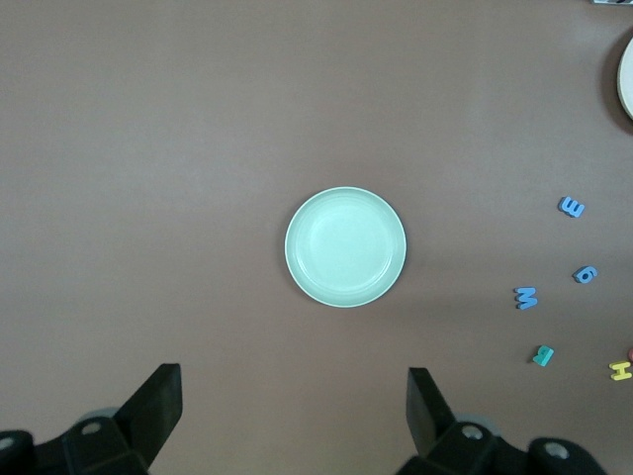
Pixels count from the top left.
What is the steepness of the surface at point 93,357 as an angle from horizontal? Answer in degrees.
0 deg
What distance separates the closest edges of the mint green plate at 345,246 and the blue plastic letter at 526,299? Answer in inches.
8.2in
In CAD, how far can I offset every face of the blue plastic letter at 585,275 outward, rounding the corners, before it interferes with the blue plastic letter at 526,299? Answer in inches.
2.9in
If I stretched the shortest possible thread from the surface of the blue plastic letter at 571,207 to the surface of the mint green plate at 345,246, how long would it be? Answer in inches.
10.9in
